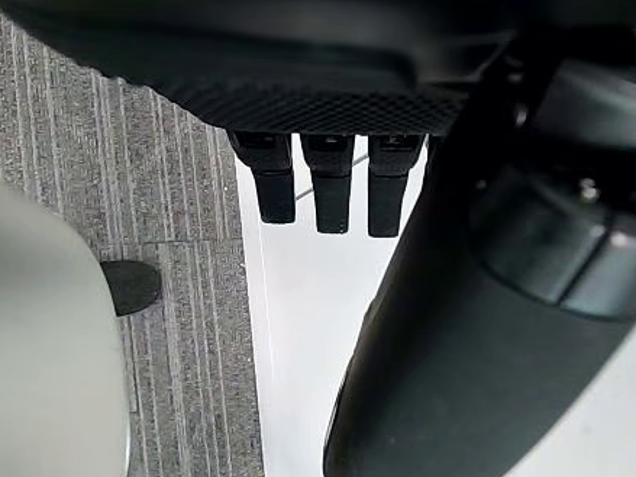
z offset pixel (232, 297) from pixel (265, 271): 0.09 m
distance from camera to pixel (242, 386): 0.64 m
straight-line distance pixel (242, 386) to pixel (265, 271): 0.20 m
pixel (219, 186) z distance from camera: 0.65 m
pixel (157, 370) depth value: 0.60 m
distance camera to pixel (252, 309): 0.63 m
